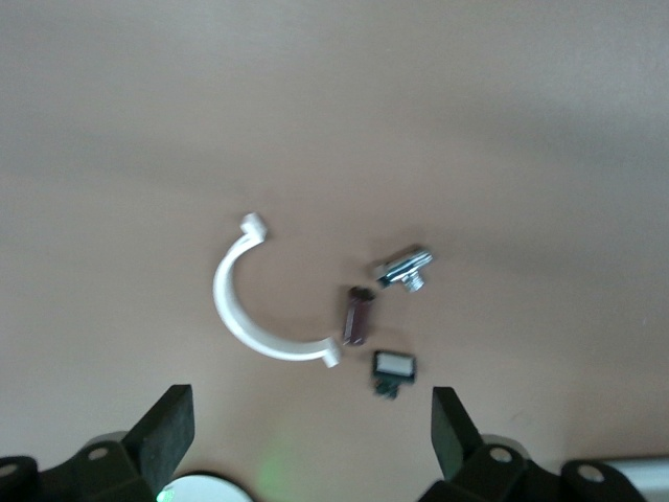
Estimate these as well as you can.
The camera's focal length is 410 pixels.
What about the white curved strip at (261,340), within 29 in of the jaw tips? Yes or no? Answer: yes
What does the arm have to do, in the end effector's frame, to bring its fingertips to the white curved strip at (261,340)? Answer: left by 3.2 in, then down by 2.6 in, then forward by 12.2 in
